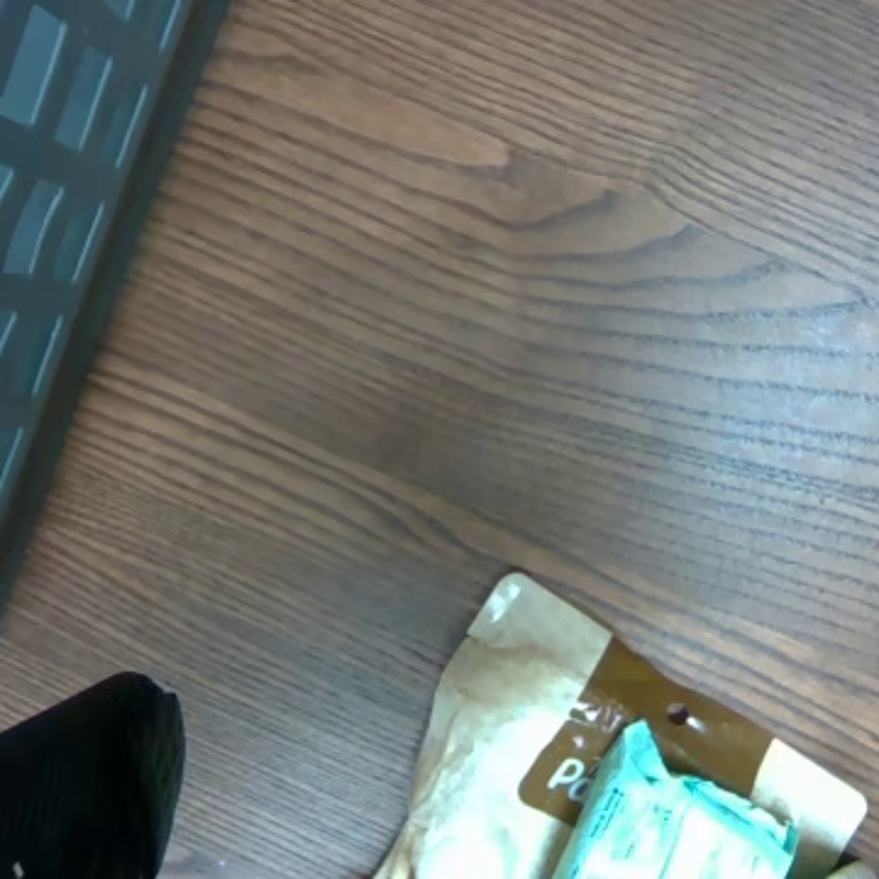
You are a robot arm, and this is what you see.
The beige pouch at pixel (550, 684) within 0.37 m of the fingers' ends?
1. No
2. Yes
2
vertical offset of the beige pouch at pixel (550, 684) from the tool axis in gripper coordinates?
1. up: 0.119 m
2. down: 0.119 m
2
